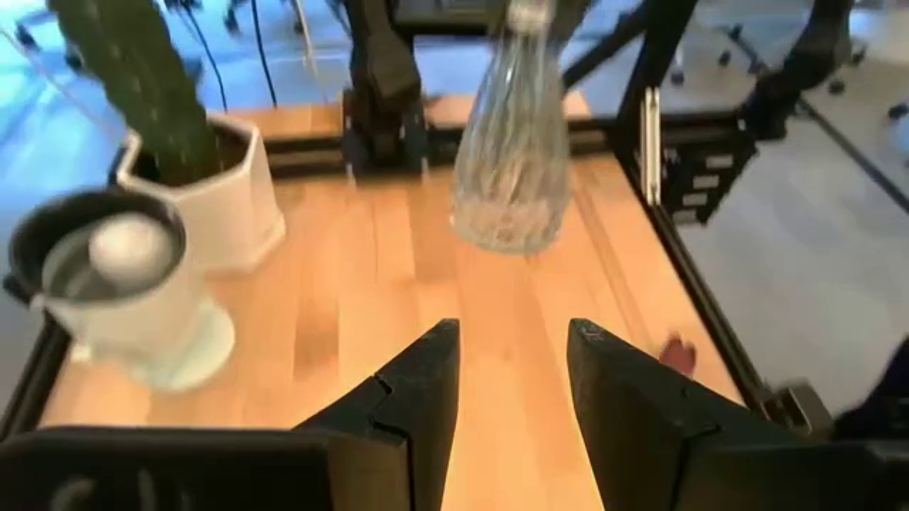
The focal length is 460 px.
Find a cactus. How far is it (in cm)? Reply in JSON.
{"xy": [115, 29], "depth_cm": 35.0}
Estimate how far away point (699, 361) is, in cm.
51.8
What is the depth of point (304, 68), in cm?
236.2
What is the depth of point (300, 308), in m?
0.54
